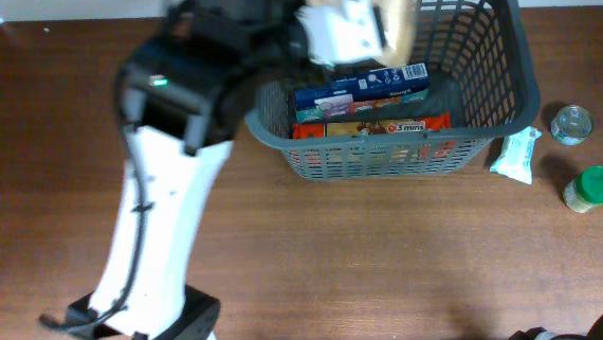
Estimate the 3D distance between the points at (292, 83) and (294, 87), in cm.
0.5
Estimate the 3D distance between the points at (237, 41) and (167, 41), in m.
0.05
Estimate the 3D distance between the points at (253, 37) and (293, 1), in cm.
8.7
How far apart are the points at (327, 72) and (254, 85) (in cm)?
12.5
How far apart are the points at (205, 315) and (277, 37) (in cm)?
27.2
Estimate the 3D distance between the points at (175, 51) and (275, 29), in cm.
11.7
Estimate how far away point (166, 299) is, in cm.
40.6
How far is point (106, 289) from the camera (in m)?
0.39
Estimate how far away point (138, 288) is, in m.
0.39
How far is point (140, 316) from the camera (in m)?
0.39
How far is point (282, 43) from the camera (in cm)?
44.6
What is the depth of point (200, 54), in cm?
34.8
